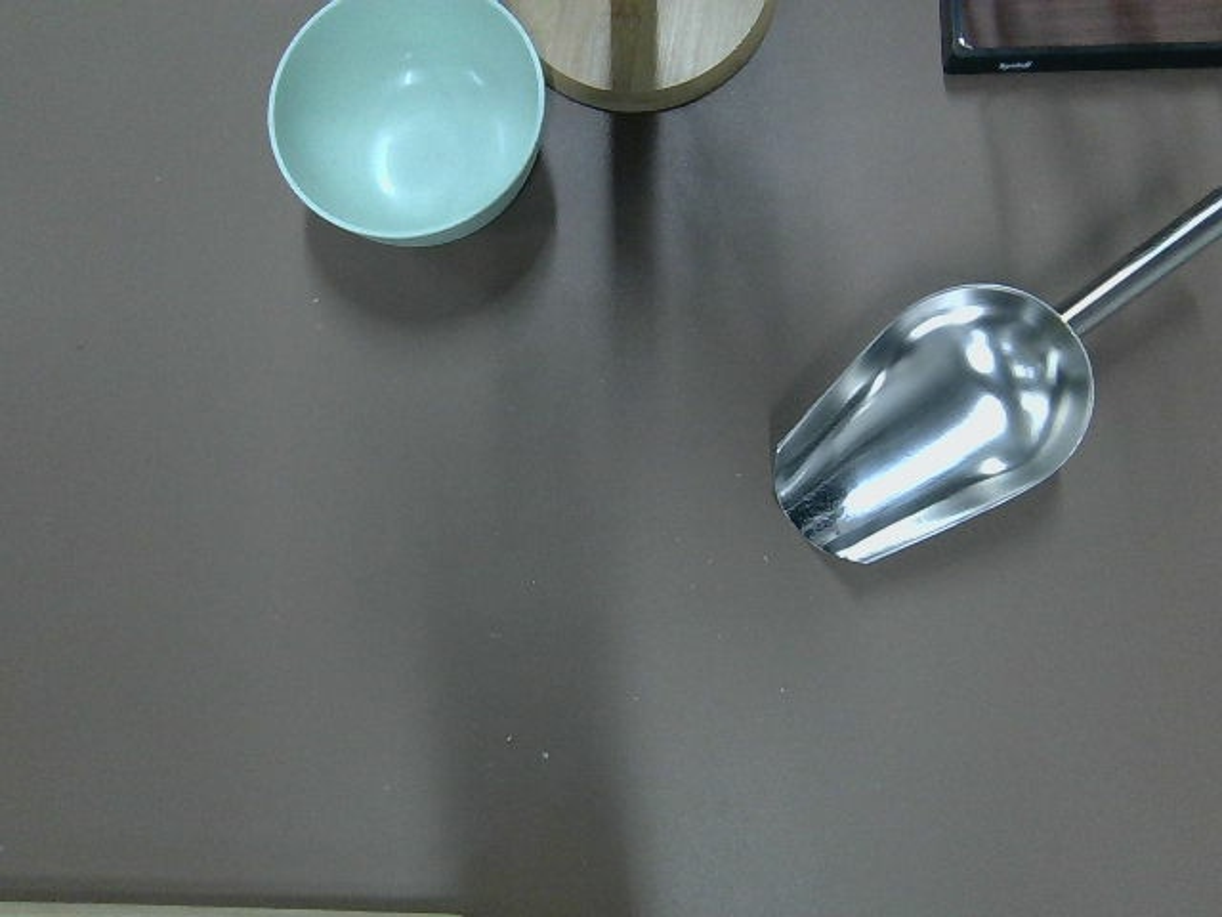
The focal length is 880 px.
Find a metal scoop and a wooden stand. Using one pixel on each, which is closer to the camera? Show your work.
Metal scoop: pixel (965, 402), depth ~ 40.6 cm
Wooden stand: pixel (617, 56), depth ~ 46.5 cm
Comparison: 40.6 < 46.5
Closer: metal scoop
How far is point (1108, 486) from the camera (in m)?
0.424
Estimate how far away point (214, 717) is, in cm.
44.0
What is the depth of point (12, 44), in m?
0.505
